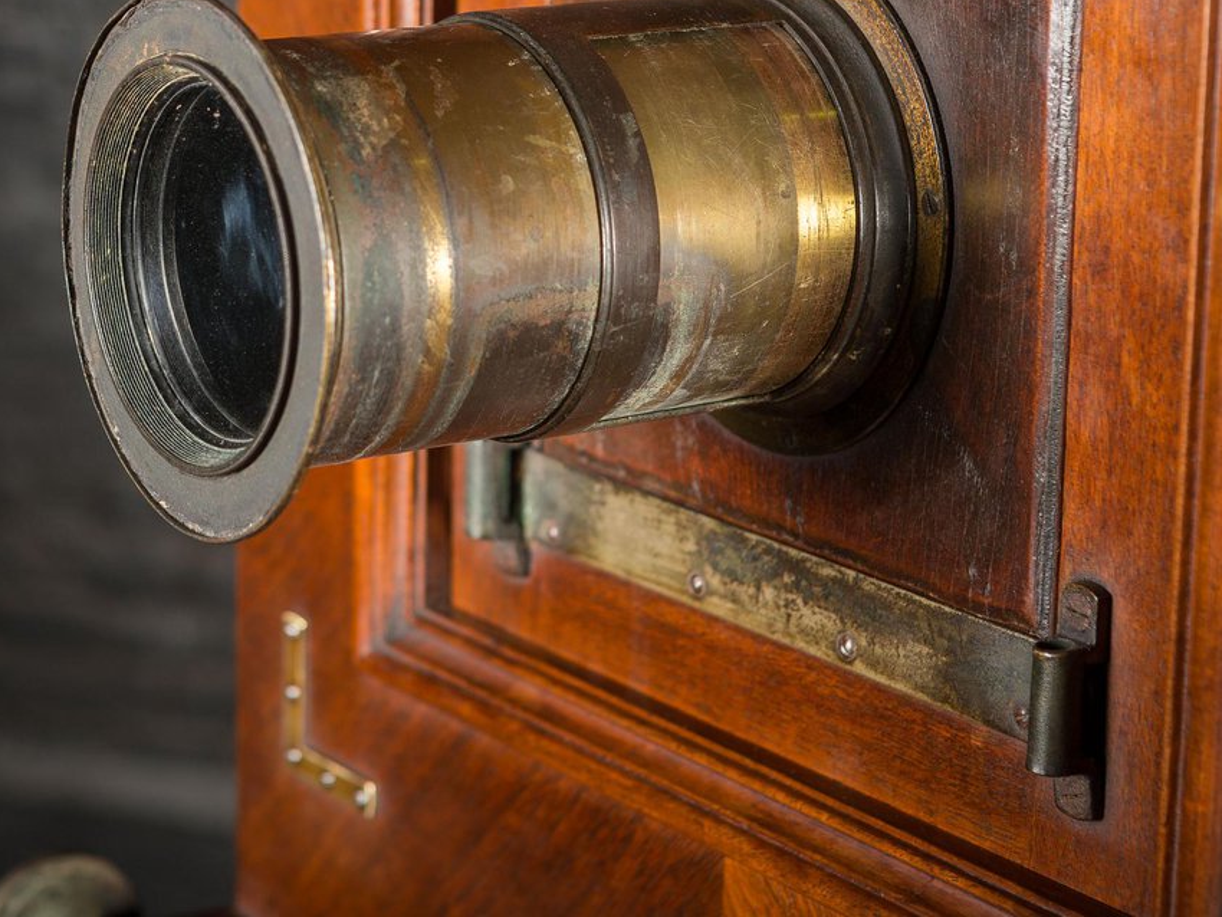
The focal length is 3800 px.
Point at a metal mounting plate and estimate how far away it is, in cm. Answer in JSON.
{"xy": [785, 592], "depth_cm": 85.3}
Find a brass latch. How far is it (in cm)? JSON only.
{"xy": [1071, 703], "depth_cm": 77.7}
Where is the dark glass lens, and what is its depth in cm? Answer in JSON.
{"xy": [212, 263], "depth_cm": 79.3}
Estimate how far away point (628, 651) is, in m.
0.903
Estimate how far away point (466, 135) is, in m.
0.753
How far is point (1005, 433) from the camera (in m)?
0.793
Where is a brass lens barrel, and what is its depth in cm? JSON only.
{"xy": [480, 233], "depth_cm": 74.6}
